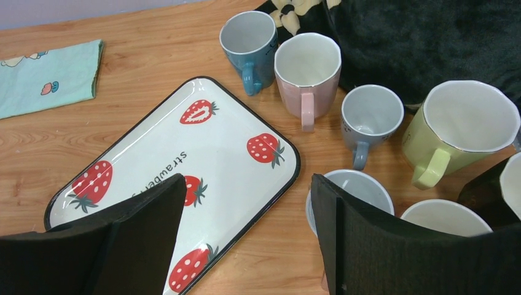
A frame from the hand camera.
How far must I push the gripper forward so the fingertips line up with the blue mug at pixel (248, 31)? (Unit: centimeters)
roughly 30.5 centimetres
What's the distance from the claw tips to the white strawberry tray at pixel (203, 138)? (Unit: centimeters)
roughly 29.7 centimetres
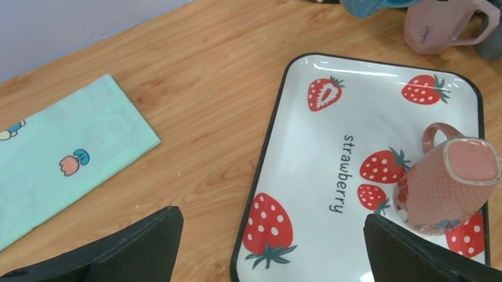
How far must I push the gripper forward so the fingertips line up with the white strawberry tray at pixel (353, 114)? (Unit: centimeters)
roughly 26.5 centimetres
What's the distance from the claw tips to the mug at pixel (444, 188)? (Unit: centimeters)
roughly 21.5 centimetres
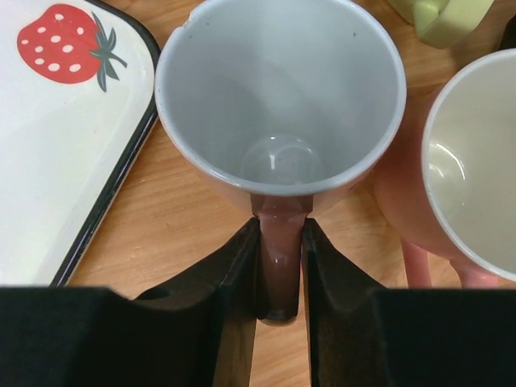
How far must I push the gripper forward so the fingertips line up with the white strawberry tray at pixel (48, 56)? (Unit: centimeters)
roughly 11.4 centimetres
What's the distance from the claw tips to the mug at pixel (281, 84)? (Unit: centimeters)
roughly 6.0 centimetres
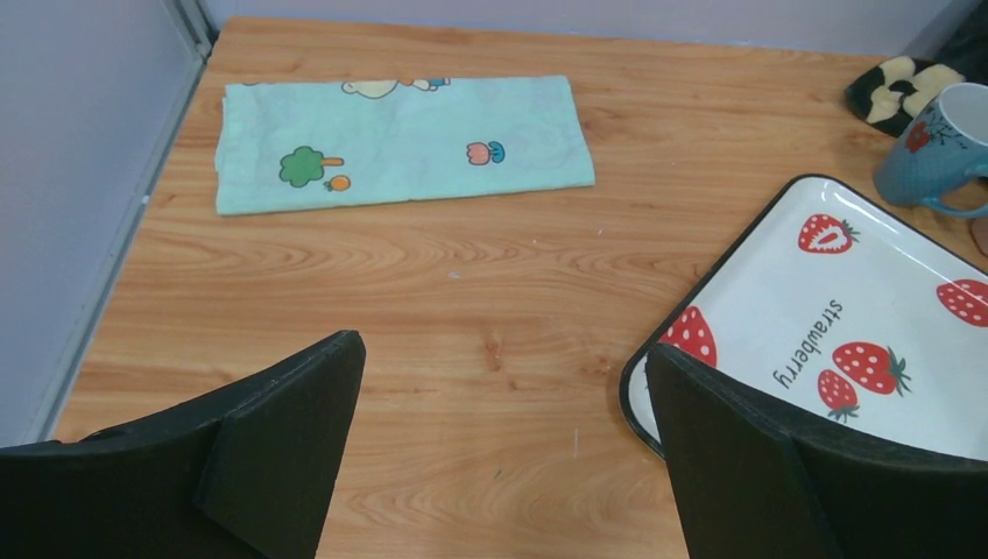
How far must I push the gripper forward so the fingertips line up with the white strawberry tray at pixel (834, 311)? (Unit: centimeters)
roughly 19.5 centimetres
